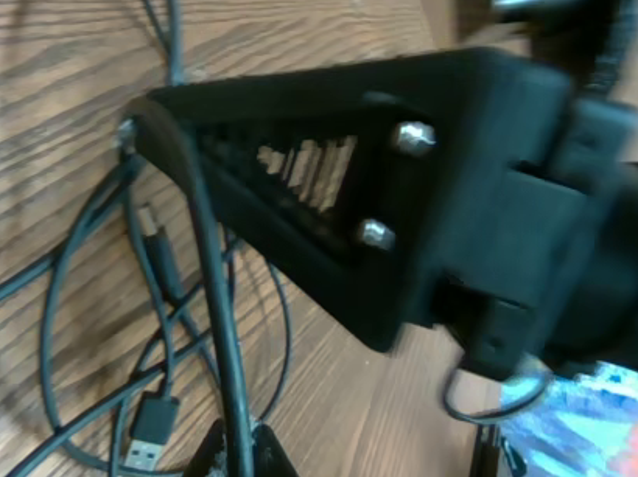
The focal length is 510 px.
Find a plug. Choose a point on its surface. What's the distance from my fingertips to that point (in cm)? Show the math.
Where the fingertips would meet: pixel (242, 445), depth ~ 9.5 cm
Plug: pixel (154, 423), depth ~ 20.5 cm
Ahead = object depth - fingertip depth = 20.5 - 9.5 = 11.0 cm
Right of the fingertips ~ -3.6 cm
Down from the fingertips ~ 3.0 cm
Straight-line distance = sqrt(ahead**2 + right**2 + down**2) = sqrt(11.0**2 + (-3.6)**2 + 3.0**2) = 12.0 cm
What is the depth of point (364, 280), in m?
0.109
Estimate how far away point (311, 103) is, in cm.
11.0
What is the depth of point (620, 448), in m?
0.950
